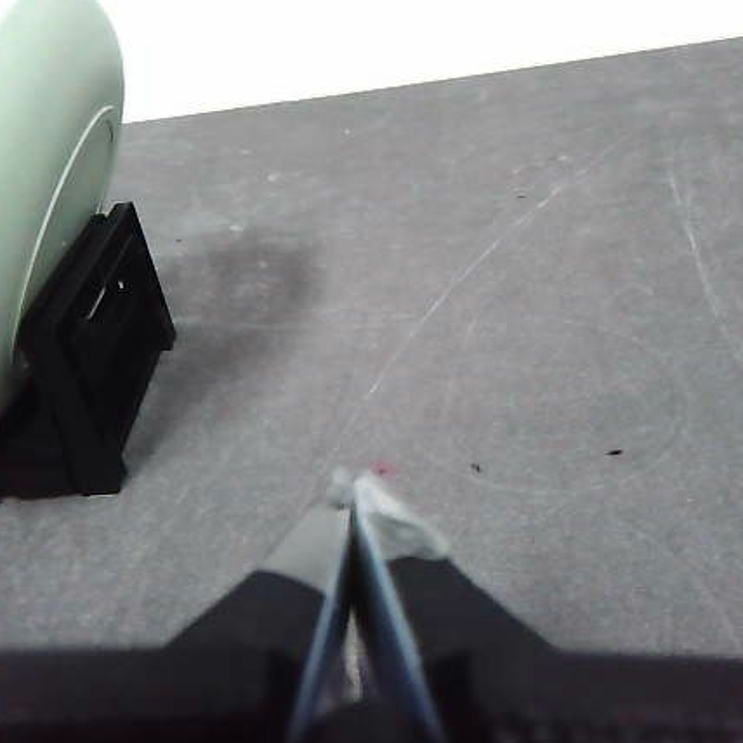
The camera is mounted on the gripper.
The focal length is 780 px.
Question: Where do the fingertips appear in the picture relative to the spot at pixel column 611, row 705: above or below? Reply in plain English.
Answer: The fingertips appear above the spot at pixel column 611, row 705 in the picture.

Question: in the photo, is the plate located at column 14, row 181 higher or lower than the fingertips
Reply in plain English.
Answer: In the photo, the plate located at column 14, row 181 appears higher than the fingertips.

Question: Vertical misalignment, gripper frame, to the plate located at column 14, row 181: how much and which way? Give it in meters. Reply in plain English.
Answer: In the end effector frame, the vertical misalignment between the approach axis and the plate located at column 14, row 181 is 0.036 m up.

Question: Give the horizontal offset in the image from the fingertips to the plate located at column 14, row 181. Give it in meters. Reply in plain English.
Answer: Seen from the wrist camera, the plate located at column 14, row 181 is offset from the fingertips by 0.097 m to the left.

